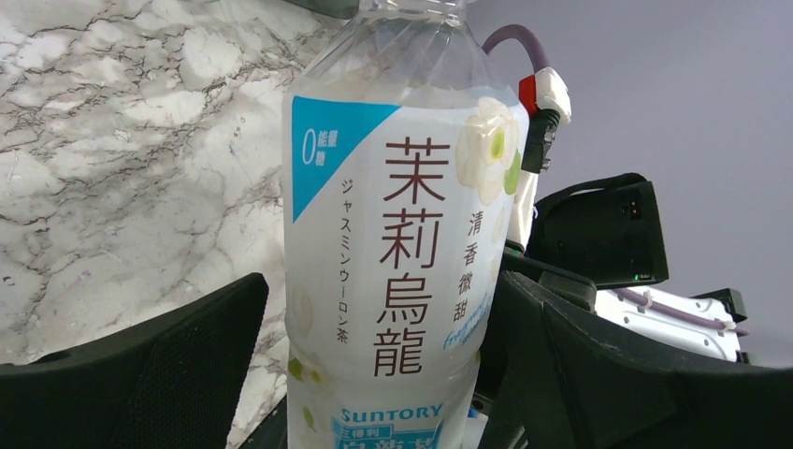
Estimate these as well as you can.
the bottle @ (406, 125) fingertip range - 79 mm
